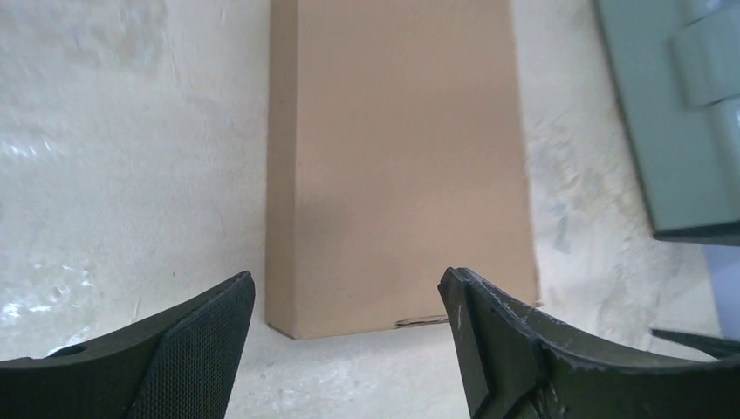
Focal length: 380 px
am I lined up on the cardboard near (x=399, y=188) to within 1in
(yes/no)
No
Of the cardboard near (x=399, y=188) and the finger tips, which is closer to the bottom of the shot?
The finger tips
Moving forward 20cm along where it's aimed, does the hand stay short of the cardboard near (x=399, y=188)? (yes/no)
No
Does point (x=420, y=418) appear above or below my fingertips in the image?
Below
